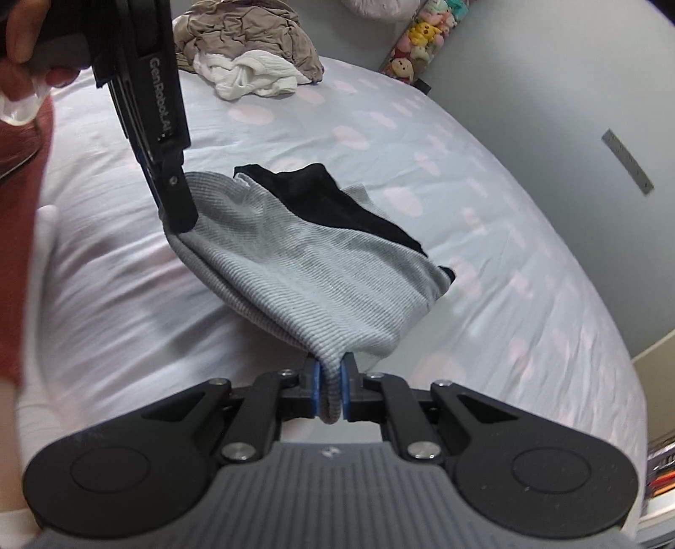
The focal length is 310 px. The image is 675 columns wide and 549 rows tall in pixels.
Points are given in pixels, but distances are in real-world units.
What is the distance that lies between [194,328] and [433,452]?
0.674ft

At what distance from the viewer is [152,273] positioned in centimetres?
22.4

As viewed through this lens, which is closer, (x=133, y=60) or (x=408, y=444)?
(x=408, y=444)

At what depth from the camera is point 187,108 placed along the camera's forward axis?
0.362 meters

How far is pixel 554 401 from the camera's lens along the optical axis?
374 millimetres

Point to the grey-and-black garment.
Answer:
(312, 270)

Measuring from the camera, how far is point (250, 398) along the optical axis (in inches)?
3.09

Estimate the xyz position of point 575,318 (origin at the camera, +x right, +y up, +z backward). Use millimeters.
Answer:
(595, -86, -599)

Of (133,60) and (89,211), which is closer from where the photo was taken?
(133,60)

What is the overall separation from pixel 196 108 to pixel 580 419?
799 mm

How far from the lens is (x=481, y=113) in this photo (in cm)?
167.4

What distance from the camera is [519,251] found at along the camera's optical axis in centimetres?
59.9

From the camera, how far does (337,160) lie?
43.8 cm

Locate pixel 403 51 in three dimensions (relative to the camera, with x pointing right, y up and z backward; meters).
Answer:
(0.499, 1.600, -1.712)

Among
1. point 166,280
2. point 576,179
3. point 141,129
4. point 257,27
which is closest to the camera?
point 141,129

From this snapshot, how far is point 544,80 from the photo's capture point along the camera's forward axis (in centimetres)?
128.5

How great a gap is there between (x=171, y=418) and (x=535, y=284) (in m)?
0.670

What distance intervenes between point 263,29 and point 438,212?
0.487 metres
